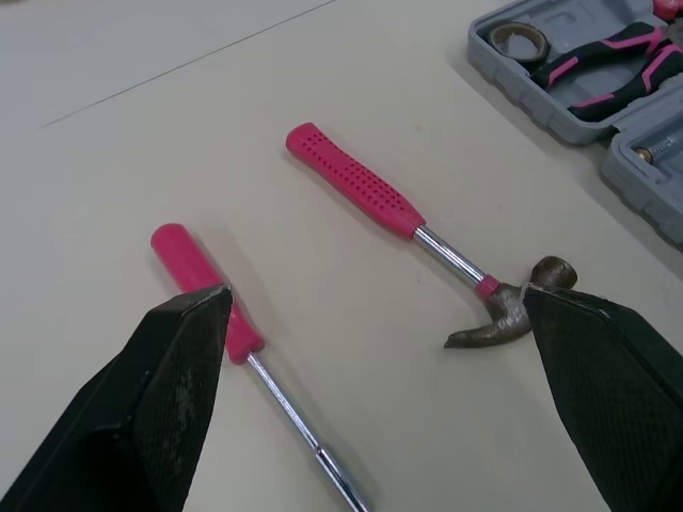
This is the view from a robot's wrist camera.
### Tell me the distance from the viewpoint to point [564, 324]. (in cm) Leave out the unit.
8.5

### Tell me the distance from the viewpoint to point [353, 107]. (in cm) Leave out the unit.
28.5

### Tell me the distance from the viewpoint to point [151, 243]. (in cm) Leave out the unit.
23.0

### Tell me the distance from the viewpoint to point [534, 252]. (in cm) Leave out the unit.
23.2

